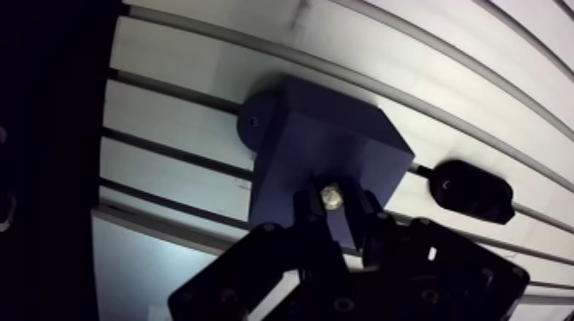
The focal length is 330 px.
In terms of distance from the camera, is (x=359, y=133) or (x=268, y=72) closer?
(x=359, y=133)

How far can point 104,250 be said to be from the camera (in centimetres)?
28.4

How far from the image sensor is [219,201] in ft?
0.893

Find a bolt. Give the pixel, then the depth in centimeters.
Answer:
[331,196], 17.3 centimeters

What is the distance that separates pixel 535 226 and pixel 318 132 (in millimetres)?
331

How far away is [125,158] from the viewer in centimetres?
25.3

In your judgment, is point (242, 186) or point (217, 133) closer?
point (217, 133)

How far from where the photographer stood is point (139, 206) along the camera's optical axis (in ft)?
0.906

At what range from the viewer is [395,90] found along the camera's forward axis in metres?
0.233

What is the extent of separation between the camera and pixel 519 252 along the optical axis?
314mm

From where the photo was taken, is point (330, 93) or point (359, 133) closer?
point (359, 133)

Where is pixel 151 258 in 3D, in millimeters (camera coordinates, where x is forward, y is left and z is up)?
(288, 117, -90)

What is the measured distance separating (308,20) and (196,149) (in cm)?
12.7

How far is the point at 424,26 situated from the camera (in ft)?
0.665

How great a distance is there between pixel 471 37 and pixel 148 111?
25.5 centimetres

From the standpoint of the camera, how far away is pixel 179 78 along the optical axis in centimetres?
22.2

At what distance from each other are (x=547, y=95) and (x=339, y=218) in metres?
0.239

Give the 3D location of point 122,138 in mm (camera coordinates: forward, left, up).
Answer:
(248, 125, 21)
